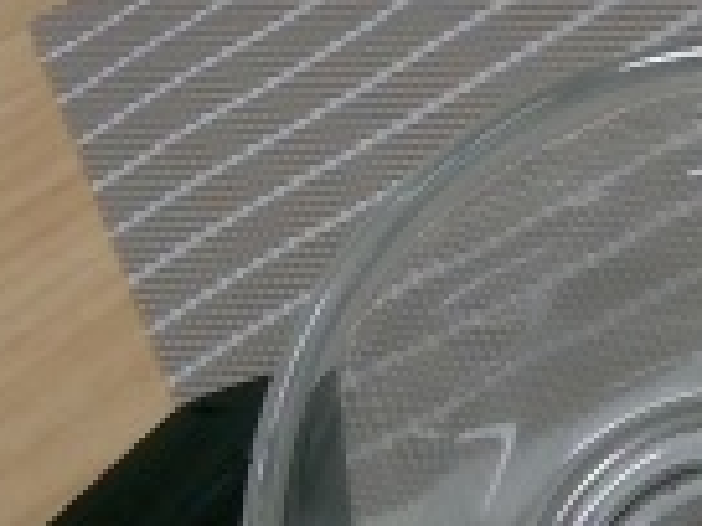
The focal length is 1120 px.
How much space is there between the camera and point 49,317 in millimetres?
255

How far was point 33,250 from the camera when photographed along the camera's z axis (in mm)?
263

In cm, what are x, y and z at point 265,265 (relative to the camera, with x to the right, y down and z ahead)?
(-1.5, 0.1, 23.6)

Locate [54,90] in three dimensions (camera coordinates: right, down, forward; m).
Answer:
(-0.062, -0.037, 0.278)

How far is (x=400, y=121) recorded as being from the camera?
23.5 centimetres

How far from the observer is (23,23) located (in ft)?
0.95

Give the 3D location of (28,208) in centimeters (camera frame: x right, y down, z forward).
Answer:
(-6.6, -1.0, 26.8)

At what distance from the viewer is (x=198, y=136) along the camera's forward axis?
10.06 inches

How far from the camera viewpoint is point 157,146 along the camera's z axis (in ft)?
0.85

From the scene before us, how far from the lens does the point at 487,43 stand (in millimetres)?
234

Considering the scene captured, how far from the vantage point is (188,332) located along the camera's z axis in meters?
0.24

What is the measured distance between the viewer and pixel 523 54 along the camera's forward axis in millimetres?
229
